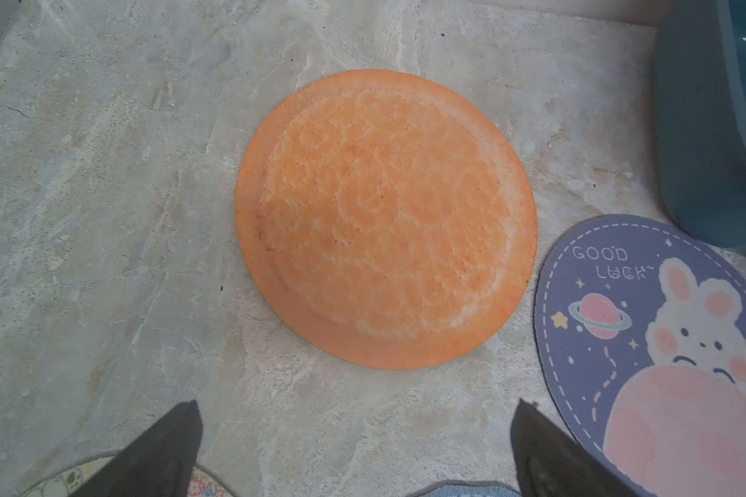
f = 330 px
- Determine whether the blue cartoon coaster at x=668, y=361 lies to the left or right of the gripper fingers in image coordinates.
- Right.
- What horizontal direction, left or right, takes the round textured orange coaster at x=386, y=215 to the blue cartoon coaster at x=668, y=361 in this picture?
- Right.
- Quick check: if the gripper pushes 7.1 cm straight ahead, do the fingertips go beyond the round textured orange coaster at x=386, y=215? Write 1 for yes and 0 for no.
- 0
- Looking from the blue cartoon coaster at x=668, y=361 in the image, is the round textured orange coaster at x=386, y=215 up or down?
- Up.
